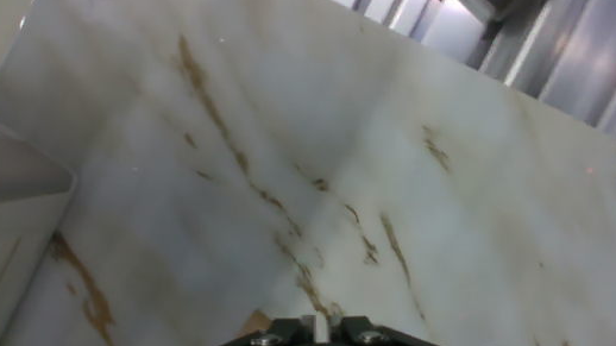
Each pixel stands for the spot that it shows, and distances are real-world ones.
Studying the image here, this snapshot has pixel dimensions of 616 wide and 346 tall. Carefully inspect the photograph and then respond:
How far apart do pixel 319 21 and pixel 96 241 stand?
0.206 metres

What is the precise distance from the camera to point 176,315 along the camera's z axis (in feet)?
1.184

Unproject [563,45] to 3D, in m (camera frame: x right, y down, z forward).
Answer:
(0.157, -0.078, 0.327)

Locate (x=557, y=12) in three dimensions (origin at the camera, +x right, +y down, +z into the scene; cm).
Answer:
(15.3, -9.9, 32.7)

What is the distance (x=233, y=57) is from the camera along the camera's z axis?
0.349m

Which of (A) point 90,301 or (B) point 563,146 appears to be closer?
(B) point 563,146

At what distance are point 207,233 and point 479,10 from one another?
223 mm

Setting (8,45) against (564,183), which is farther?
(564,183)

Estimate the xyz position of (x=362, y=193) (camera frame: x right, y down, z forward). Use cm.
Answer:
(3.5, 1.3, 34.3)

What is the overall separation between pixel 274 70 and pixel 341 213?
102mm

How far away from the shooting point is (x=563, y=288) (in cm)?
33.1

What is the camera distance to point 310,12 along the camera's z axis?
342 mm

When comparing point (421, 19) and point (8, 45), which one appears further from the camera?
point (421, 19)

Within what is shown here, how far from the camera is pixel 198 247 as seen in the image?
1.173 feet

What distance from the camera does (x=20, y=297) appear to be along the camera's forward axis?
37.2 centimetres

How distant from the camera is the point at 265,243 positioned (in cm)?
35.2

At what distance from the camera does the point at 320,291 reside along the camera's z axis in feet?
1.145

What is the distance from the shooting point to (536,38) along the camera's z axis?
32.9 centimetres

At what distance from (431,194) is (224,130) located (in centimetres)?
14.0

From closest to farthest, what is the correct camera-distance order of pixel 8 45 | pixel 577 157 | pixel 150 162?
1. pixel 8 45
2. pixel 577 157
3. pixel 150 162

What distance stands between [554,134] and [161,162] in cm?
25.1

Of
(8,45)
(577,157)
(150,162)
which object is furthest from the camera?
(150,162)

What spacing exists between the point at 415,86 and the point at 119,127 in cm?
19.5
